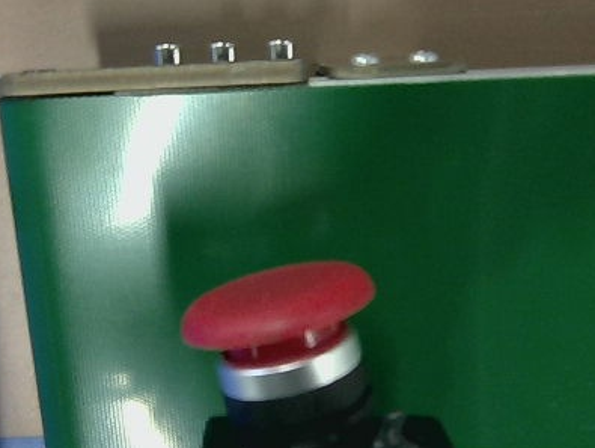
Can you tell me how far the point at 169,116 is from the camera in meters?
0.171

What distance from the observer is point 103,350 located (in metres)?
0.188

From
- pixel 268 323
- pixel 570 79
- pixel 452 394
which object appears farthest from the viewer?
pixel 452 394

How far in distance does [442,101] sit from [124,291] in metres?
0.095

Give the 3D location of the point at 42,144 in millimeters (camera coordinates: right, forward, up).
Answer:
(-63, 172, 20)

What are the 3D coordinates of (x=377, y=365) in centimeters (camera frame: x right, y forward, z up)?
(2.1, 19.0, -3.8)

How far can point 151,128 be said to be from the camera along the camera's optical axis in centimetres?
17.2

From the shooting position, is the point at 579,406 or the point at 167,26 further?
the point at 167,26

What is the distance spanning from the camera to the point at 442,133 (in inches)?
6.86

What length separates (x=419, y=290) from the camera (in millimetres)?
185

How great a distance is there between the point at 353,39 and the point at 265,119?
0.254 ft

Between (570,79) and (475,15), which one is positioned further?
(475,15)

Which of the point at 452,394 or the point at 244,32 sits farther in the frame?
the point at 244,32

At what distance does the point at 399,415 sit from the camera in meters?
0.152

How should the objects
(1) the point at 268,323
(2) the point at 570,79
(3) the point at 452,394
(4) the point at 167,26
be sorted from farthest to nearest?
(4) the point at 167,26
(3) the point at 452,394
(2) the point at 570,79
(1) the point at 268,323

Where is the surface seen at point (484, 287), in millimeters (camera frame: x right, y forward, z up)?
(49, 185, -17)

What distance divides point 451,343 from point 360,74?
7.5 cm

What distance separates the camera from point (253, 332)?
0.145 meters

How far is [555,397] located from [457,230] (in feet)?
0.182

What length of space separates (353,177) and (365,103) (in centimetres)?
1.9

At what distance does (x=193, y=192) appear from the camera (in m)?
0.177

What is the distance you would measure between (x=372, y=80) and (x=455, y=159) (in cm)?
2.9

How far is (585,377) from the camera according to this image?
0.192 metres
